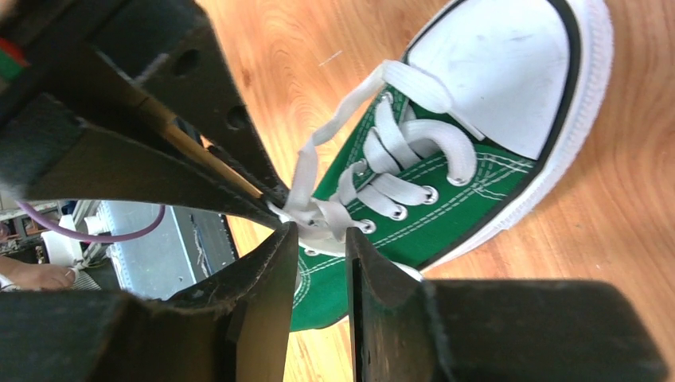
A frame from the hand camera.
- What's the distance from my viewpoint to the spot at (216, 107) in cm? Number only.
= 9.7
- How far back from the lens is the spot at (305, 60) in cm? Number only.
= 25.3
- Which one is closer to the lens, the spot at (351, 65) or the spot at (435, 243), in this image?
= spot at (435, 243)
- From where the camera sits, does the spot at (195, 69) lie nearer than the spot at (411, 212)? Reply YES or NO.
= YES
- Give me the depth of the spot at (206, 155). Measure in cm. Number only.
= 12.2
